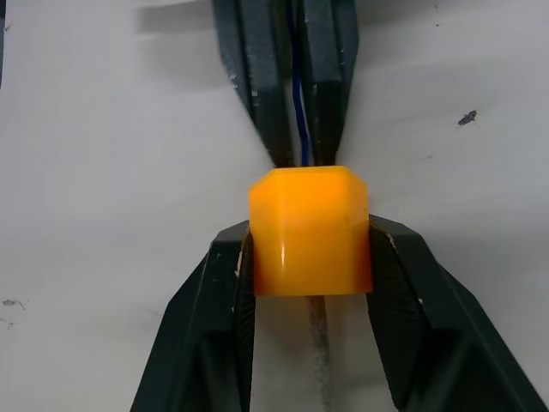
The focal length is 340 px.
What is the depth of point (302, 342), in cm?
8.7
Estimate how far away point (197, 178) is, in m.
0.106
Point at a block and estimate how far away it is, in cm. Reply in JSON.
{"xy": [309, 227], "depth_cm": 7.8}
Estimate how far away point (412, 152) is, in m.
0.106
